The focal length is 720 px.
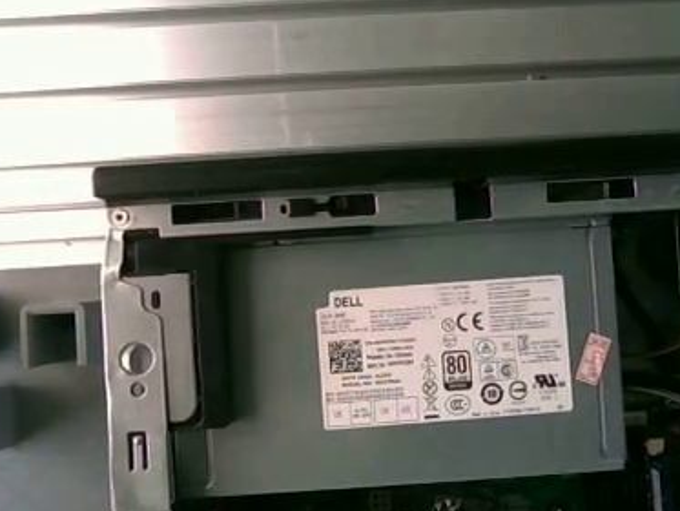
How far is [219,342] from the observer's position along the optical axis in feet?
0.710

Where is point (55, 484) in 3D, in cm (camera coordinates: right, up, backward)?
(-14.6, -11.8, -37.5)

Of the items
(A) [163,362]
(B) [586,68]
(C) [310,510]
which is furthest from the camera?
(B) [586,68]

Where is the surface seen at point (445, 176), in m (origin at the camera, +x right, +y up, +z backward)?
(0.031, 0.023, -0.211)

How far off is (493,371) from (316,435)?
0.058m

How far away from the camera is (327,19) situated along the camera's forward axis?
1.264ft

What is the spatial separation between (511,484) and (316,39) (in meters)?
0.251

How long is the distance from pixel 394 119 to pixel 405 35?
45 mm

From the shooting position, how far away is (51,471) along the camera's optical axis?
37.6 centimetres

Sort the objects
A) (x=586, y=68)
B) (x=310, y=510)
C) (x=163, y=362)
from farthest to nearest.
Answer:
(x=586, y=68), (x=310, y=510), (x=163, y=362)

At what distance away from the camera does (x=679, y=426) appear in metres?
0.349

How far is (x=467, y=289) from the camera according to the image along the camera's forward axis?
8.69 inches

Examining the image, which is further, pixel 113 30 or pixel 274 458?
pixel 113 30

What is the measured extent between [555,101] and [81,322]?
263 mm

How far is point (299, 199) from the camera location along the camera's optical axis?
0.213 metres

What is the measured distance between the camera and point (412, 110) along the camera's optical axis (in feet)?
1.254

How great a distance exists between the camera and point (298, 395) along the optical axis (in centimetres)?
22.1

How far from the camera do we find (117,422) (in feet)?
0.690

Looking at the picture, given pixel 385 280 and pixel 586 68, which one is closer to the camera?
pixel 385 280

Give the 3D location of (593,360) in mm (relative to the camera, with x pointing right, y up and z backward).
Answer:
(79, -32, -219)

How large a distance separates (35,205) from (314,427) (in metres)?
0.238

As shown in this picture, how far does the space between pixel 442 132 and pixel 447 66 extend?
3.5cm

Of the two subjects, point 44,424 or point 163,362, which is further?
point 44,424
